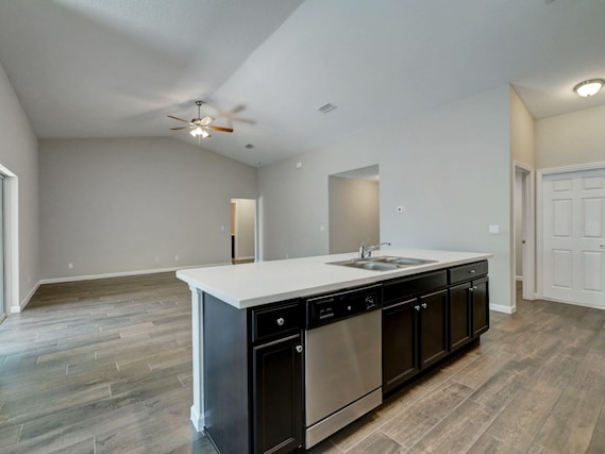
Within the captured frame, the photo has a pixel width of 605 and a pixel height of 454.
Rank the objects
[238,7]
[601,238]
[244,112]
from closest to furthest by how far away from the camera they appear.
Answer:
[238,7]
[601,238]
[244,112]

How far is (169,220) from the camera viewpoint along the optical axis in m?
7.81

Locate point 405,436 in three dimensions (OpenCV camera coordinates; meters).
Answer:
(0.58, 1.18, 1.67)

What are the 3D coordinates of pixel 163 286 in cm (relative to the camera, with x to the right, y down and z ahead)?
(-271, 116, 581)

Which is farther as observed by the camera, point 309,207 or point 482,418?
point 309,207

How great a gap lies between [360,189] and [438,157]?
301 cm

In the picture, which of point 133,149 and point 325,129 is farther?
point 133,149

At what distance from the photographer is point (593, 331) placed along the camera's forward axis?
3261 mm

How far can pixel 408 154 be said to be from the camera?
4984 mm

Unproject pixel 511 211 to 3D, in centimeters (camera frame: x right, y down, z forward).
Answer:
(277, -21, 390)

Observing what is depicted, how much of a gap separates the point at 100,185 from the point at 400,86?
672cm

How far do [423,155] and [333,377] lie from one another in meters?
4.13

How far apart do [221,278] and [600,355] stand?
3.40m

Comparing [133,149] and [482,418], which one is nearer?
[482,418]

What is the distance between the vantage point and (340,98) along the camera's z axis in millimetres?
4744

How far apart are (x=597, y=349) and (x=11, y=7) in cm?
609

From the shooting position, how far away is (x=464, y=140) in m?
4.27

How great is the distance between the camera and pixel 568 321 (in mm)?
3585

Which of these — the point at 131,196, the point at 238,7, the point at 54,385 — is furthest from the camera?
the point at 131,196

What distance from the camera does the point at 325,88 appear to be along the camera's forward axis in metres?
4.52

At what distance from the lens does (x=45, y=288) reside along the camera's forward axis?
5.83 m

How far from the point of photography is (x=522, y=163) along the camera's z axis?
4.20 meters

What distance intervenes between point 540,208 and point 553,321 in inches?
74.7
